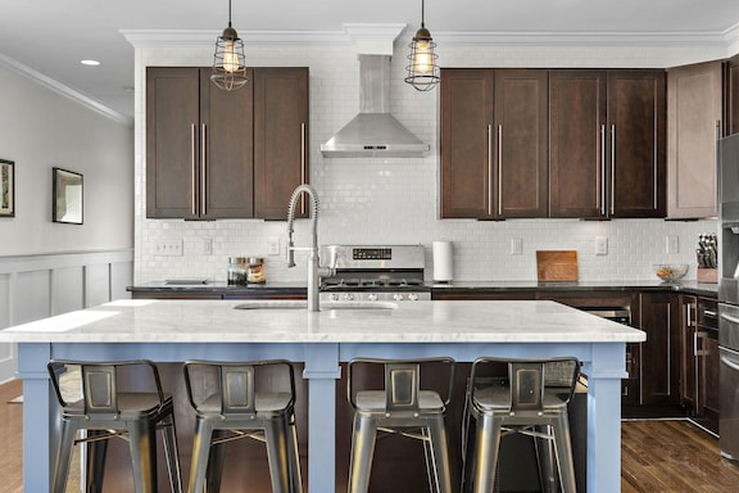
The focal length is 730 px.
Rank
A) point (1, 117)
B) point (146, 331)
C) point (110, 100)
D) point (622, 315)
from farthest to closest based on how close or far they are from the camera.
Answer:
point (110, 100), point (1, 117), point (622, 315), point (146, 331)

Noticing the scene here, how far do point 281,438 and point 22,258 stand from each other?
481 centimetres

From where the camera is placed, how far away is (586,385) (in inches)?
116

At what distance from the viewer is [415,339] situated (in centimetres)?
257

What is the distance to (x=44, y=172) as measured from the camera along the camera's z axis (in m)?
6.98

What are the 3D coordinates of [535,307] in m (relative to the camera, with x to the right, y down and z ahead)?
(0.78, 0.29, 3.43)

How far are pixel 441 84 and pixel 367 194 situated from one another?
99cm

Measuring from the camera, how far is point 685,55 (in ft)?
18.3

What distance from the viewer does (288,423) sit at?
8.62 ft

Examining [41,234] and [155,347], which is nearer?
[155,347]

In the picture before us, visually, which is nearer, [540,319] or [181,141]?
[540,319]

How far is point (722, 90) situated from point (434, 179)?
6.90 feet

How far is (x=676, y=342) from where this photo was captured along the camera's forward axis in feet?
16.4

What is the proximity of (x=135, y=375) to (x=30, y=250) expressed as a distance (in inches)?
167

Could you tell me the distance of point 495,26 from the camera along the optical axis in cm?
527

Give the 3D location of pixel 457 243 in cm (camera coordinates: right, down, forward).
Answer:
(68, -2, 563)

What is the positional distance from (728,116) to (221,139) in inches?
140

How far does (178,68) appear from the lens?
5.30m

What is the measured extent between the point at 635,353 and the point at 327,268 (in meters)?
2.27

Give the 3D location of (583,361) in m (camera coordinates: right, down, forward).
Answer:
(0.79, 0.43, 2.71)

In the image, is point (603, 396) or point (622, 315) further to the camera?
point (622, 315)

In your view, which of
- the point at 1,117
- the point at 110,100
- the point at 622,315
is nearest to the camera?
the point at 622,315

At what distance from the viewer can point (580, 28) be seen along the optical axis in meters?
5.32
